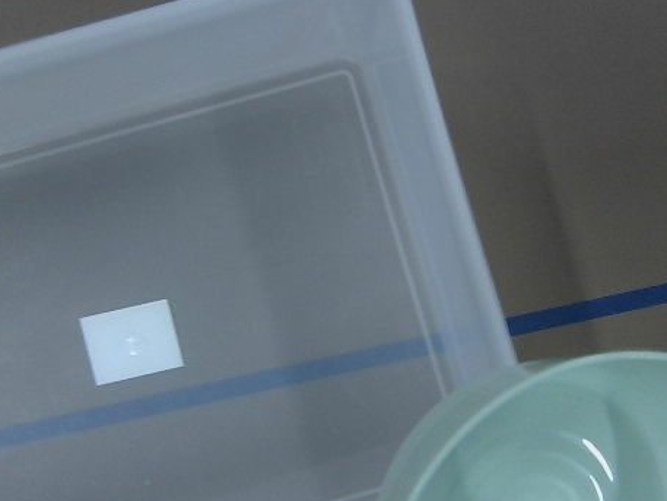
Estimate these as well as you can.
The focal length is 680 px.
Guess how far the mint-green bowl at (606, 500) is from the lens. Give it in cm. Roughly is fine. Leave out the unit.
22
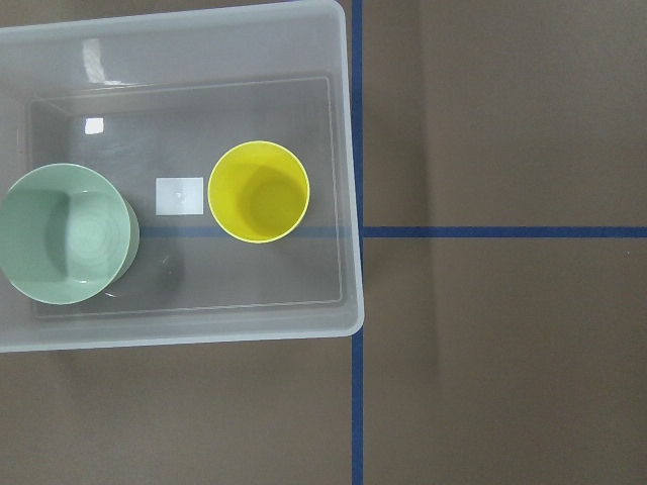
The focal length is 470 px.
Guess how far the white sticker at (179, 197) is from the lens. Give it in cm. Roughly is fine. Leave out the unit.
44
